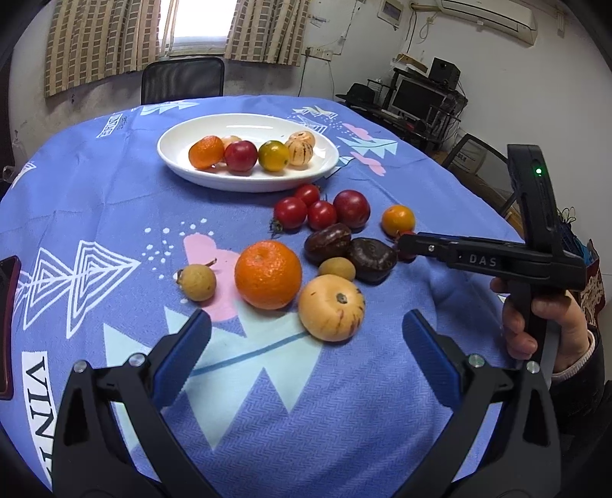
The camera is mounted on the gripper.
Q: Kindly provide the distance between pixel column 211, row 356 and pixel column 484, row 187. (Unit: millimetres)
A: About 1650 millimetres.
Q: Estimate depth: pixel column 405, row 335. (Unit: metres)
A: I'd estimate 0.103 metres.
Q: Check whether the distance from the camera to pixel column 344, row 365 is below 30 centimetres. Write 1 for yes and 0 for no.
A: 1
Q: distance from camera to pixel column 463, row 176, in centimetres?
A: 117.5 centimetres or so.
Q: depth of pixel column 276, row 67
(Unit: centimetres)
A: I'd say 116.3 centimetres.
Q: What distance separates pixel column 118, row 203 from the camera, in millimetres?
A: It's 194 millimetres away.
